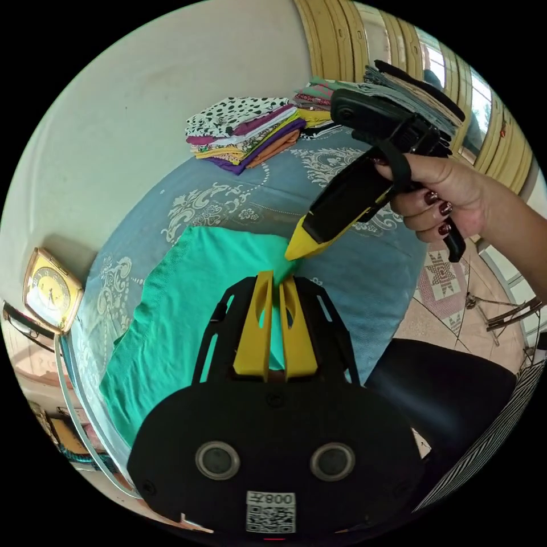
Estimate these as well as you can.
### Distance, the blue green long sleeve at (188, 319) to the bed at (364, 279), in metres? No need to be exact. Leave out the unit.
0.37

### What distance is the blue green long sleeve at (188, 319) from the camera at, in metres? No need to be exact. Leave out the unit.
0.30

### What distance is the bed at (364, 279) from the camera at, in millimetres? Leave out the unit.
285

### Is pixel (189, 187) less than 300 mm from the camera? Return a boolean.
False

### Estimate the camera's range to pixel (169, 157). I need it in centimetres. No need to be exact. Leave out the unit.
58

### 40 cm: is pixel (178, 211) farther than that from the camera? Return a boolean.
True

